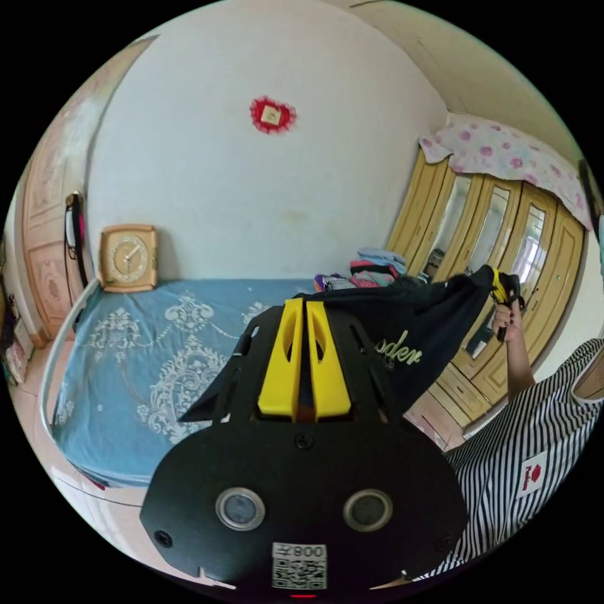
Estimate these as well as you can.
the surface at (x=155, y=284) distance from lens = 119 cm
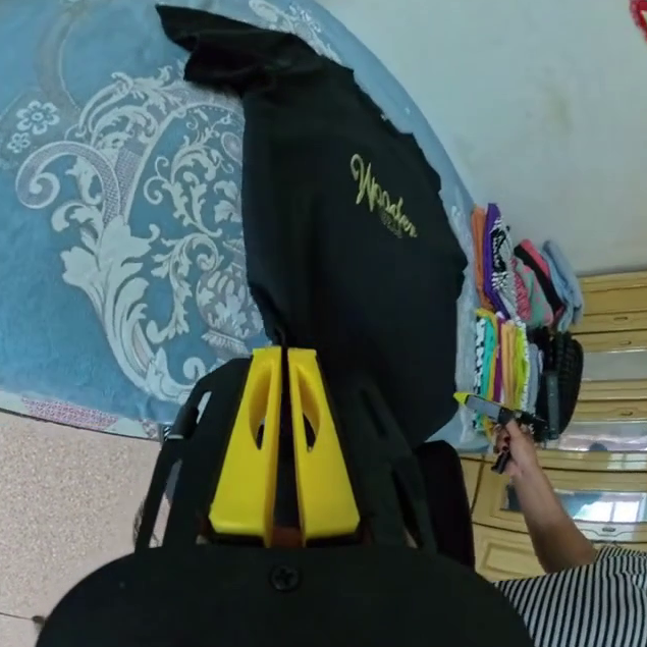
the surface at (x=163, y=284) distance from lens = 27 cm
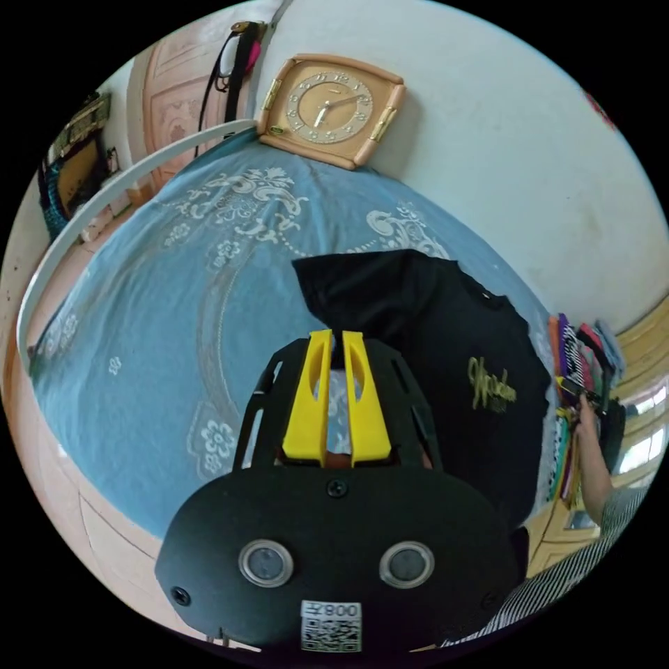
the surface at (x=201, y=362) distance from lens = 29 cm
